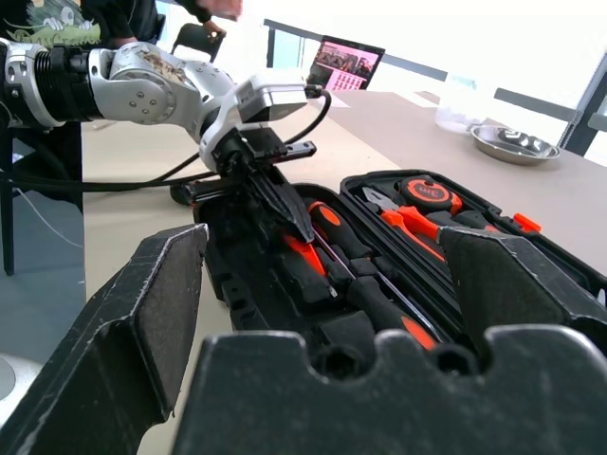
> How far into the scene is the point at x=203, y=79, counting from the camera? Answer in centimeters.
I'd say 32.6 cm.
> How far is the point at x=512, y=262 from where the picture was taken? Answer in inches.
2.8 in or so.
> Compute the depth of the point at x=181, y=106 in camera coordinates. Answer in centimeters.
Around 32.6 cm.
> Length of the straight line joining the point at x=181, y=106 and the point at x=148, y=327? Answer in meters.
Looks like 0.300 m.
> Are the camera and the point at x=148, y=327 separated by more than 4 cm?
yes
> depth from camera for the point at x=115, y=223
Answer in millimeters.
Estimated at 323 mm.
